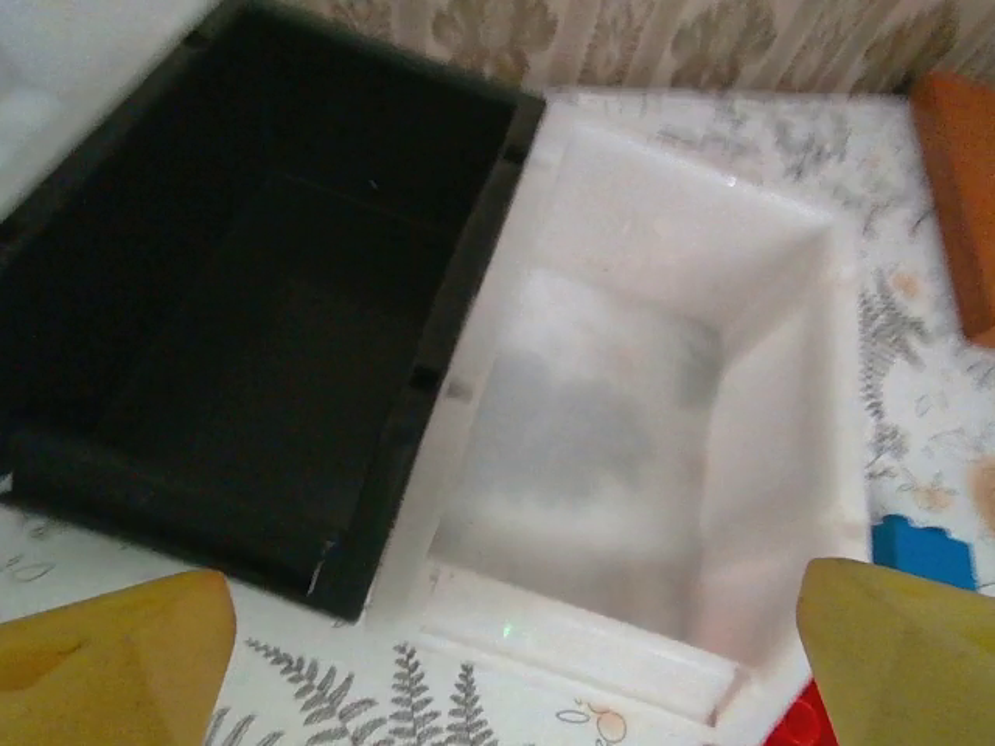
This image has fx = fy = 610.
Q1. To push the black bin at [265, 342] off the nearer of the photo's left and right edges, which side of it do I poke, right or left?
A1. right

Q2. If the camera pans left, does the white bin at [655, 420] leave the frame earlier or later than whatever is at the centre right now?
A2. earlier

